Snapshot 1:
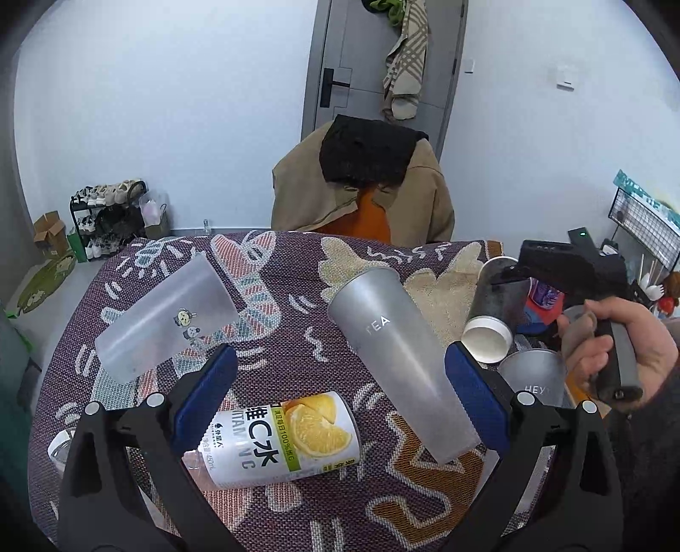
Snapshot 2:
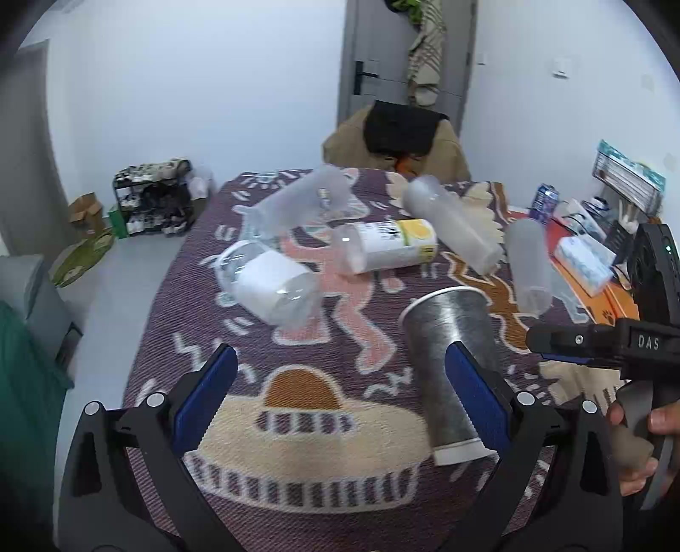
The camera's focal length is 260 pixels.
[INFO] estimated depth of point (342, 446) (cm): 17.8
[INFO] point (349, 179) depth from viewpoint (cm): 51.7
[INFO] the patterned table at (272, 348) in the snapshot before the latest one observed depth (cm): 26.3
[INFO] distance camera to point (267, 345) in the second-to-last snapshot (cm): 26.5
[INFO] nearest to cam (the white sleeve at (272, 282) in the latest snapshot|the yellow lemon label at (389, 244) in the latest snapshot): white sleeve
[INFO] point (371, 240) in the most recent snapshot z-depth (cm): 30.2
